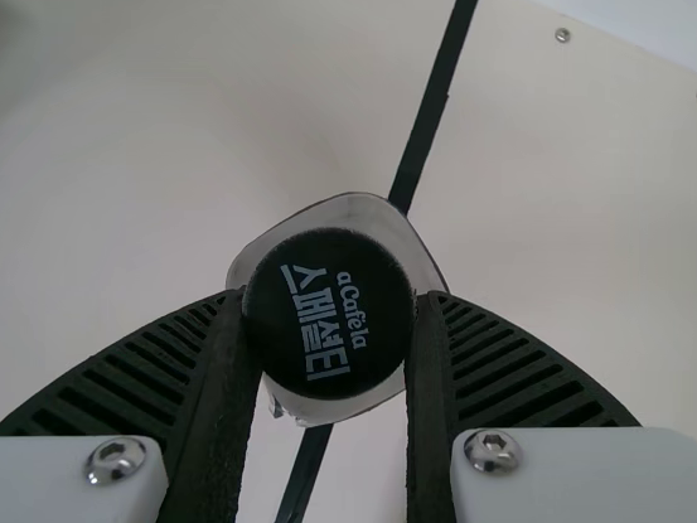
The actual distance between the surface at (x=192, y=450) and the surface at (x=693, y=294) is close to 45 centimeters.
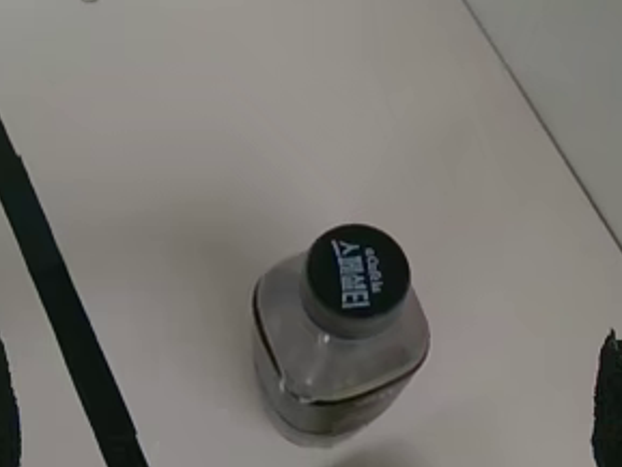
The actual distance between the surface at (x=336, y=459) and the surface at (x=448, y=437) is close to 6 centimeters.
